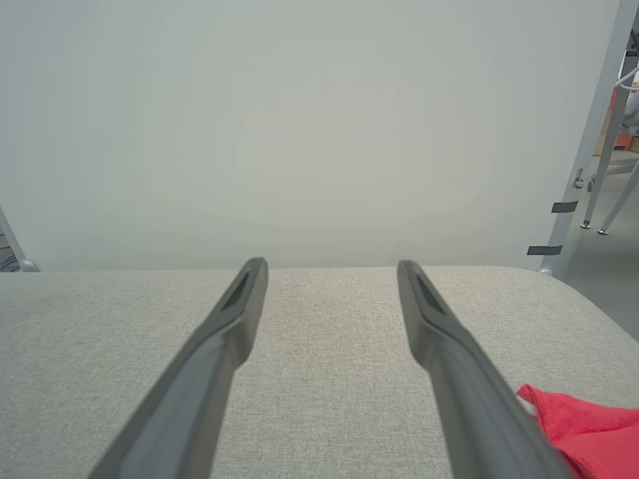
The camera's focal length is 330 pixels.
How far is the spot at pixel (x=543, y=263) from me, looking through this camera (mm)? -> About 658 mm.
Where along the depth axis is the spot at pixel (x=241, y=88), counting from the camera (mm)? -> About 552 mm.
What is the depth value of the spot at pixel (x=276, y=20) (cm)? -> About 50.1 cm.
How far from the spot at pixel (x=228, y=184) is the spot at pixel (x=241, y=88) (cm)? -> About 17.9 cm.
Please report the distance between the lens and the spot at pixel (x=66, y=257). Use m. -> About 0.756 m.
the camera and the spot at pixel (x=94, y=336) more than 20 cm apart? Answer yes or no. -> Yes.
